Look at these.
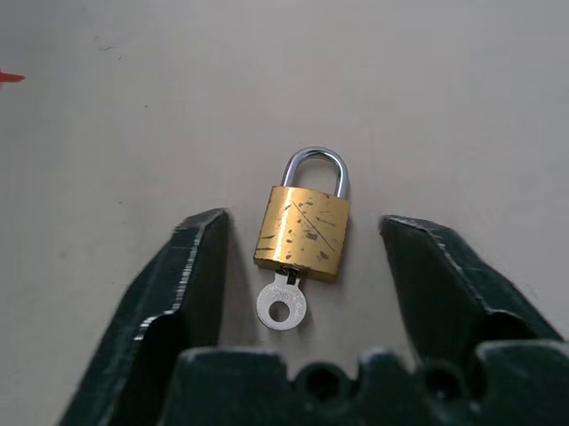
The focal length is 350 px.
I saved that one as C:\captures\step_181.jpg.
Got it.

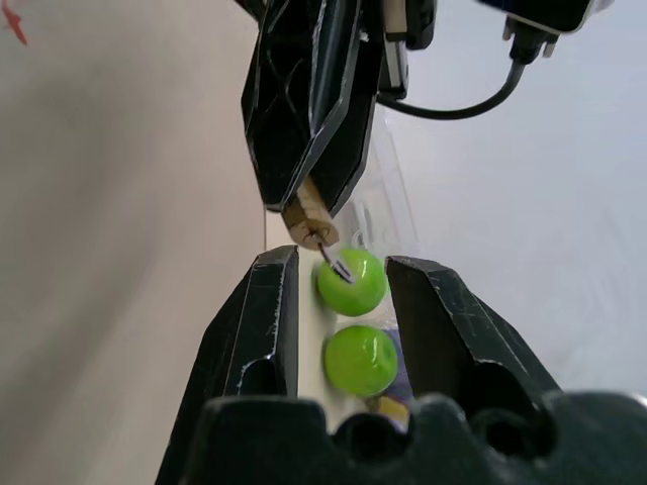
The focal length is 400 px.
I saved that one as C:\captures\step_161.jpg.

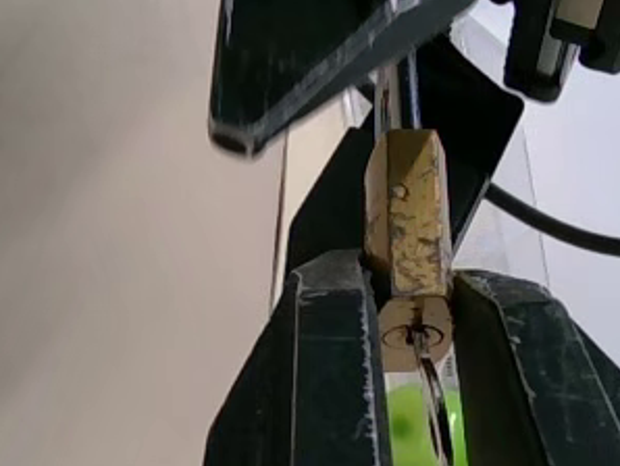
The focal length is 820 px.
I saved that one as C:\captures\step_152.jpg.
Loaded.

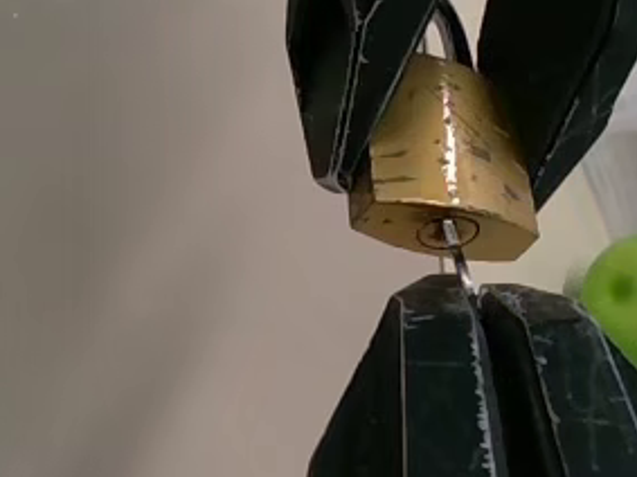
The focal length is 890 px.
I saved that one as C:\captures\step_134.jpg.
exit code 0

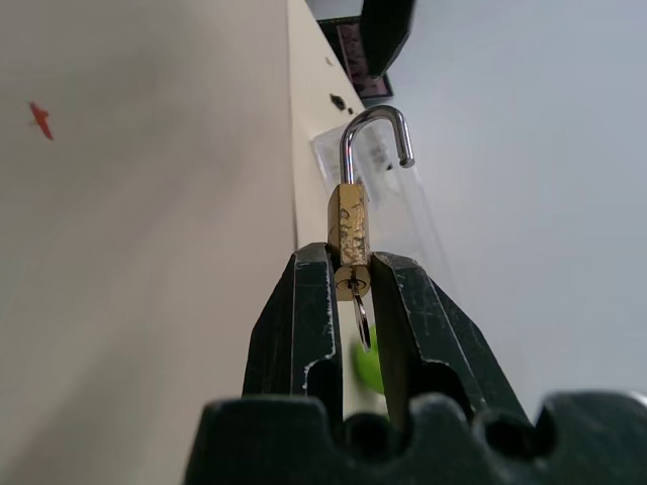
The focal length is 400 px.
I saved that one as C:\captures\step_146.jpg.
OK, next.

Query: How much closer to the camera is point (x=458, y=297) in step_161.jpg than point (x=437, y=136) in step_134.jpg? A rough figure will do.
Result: 45 mm
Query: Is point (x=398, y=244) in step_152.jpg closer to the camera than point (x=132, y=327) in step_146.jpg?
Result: Yep
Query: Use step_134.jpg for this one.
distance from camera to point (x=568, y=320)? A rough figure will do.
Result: 77 mm
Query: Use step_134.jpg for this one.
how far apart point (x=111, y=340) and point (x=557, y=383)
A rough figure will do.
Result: 152 mm
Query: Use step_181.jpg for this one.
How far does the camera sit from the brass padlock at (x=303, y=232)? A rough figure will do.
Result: 96 mm
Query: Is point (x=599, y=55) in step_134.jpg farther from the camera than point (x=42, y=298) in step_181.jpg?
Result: Yep
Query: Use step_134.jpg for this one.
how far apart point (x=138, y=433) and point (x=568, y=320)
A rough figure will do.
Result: 147 mm
